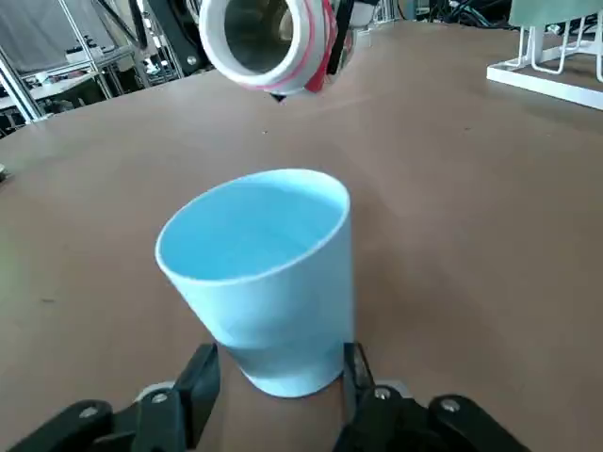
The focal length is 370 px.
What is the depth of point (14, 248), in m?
0.37
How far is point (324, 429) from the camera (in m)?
0.15
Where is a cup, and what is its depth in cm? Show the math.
Pixel: (256, 253)
Edges: (251, 175), (258, 387)
Span in pixels = √((258 − 251)² + (387 − 175)²) = 212 px
True span ≈ 9.6 cm
Distance from the camera = focal length × true span / span in pixels = 370 × 9.6 / 212 = 16.8 cm
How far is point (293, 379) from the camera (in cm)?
15.2
